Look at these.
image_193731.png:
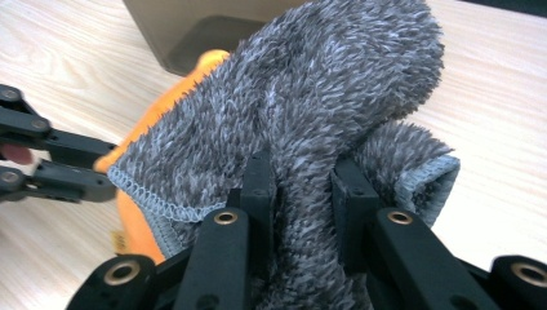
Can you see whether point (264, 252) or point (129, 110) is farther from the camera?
point (129, 110)
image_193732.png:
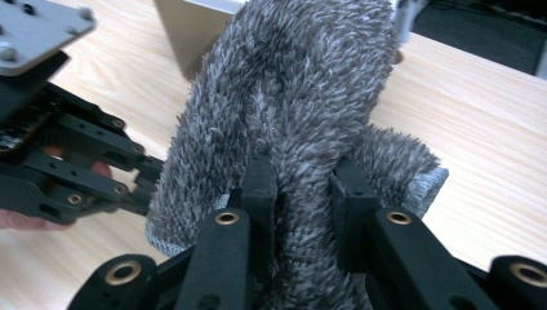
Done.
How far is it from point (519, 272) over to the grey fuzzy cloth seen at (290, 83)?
about 7.5cm
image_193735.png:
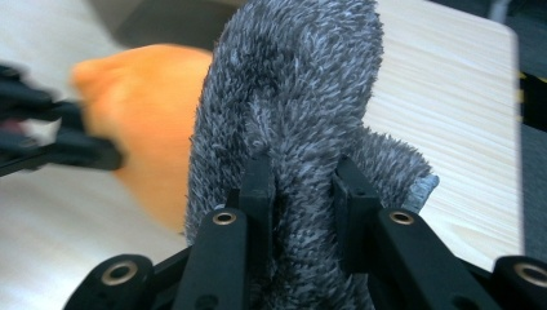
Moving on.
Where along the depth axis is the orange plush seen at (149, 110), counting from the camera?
about 14.9cm
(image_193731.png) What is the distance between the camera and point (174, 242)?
about 9.4cm
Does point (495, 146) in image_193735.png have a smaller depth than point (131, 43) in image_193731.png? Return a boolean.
true
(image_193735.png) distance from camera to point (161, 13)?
about 26.2cm
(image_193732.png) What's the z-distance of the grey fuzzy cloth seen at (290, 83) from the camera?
about 9.3cm
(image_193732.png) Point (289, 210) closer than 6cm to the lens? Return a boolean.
false
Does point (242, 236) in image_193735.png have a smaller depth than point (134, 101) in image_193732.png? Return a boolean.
true
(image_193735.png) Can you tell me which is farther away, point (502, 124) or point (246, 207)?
point (502, 124)
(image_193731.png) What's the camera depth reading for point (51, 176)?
about 13.7cm
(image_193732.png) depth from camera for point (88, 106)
about 17.5cm
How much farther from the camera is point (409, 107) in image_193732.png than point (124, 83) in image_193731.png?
4.6cm
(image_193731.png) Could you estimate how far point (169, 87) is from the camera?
about 29.7cm
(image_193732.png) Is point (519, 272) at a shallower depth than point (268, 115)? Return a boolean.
true
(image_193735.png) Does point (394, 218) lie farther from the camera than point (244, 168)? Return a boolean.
false
